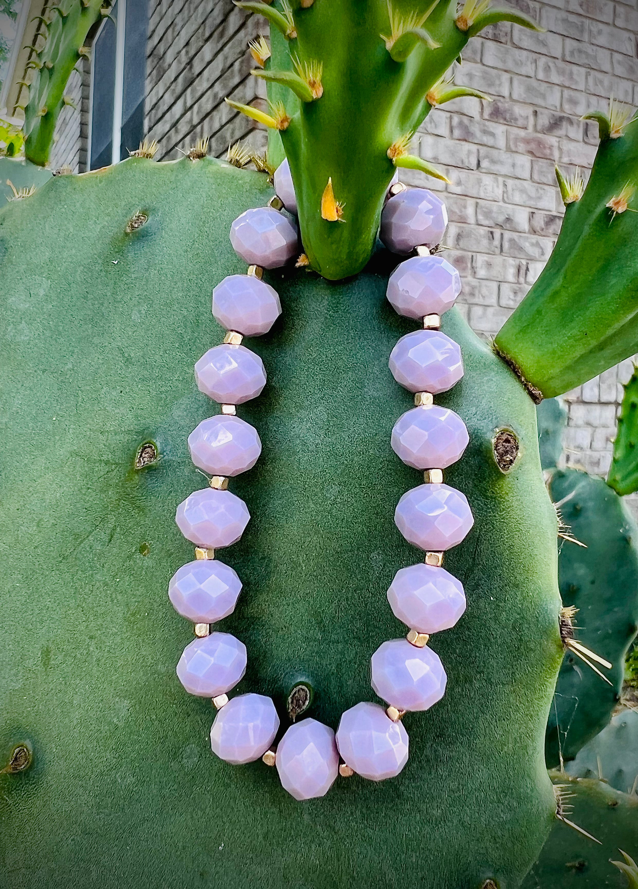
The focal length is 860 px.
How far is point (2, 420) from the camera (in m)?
0.142
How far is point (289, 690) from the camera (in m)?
0.120
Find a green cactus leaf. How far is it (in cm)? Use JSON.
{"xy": [503, 16], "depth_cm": 10.0}
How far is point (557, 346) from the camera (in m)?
0.122
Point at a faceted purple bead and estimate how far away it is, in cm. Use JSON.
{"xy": [307, 759], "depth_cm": 11.1}
